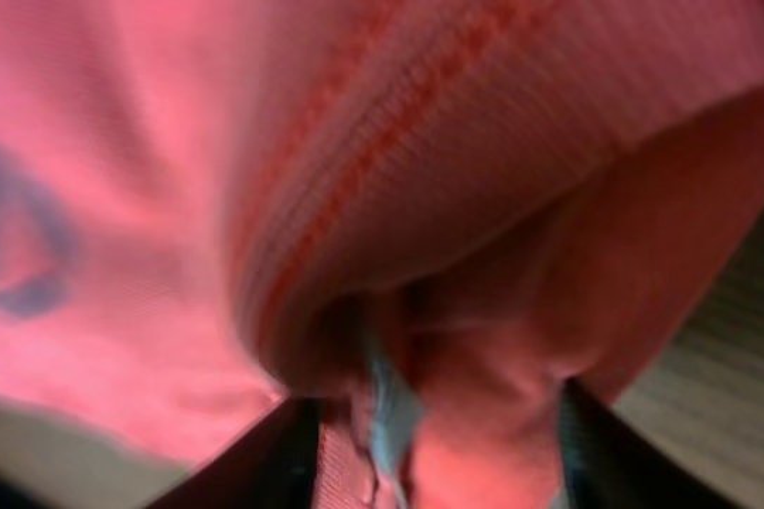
**Relative to the gripper, how far over to the left or right is the red fabric at (481, 142) in cm?**
0.8 centimetres to the right

**How far does the hand have to reach forward to get level with the red fabric at (481, 142) in cm?**
0.9 centimetres

**As viewed from the wrist camera, by how much is the red fabric at (481, 142) above or below the gripper's line?
A) 5.5 centimetres up
B) 5.5 centimetres down**
A

